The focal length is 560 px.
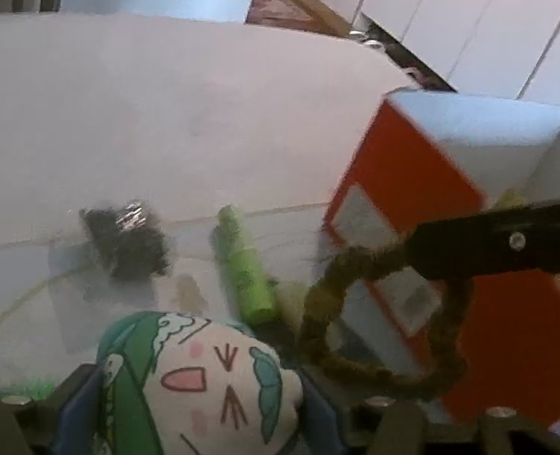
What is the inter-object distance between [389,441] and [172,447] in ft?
0.184

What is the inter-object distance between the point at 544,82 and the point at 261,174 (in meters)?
1.931

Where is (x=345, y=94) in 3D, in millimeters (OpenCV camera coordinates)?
(70, -136, 561)

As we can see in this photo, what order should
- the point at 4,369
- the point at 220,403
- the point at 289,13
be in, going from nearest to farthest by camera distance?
the point at 220,403 → the point at 4,369 → the point at 289,13

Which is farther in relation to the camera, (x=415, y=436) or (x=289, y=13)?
(x=289, y=13)

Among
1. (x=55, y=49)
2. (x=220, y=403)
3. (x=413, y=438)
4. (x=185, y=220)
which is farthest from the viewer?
(x=55, y=49)

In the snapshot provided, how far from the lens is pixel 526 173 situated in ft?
1.703

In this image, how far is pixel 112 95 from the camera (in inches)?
16.65

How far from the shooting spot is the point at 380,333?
34.0cm

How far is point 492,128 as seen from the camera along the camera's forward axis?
1.399 ft

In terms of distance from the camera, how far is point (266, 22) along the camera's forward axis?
8.606 ft

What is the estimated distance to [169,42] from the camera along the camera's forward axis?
0.517 meters

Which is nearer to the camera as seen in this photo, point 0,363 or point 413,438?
point 413,438

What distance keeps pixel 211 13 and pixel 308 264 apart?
1186mm

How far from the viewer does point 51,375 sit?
0.243 m

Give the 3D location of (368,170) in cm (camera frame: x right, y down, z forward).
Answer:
(5.6, -3.6, 35.0)

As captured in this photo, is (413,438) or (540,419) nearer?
(413,438)

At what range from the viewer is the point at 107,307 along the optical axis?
0.930 ft

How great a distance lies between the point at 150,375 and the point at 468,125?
0.346m

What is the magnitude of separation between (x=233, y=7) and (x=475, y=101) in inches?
45.19

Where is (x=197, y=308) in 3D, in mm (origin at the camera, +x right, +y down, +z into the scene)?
(-45, 45, 304)

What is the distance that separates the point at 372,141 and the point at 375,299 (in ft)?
0.334

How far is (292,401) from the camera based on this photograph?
0.135 metres
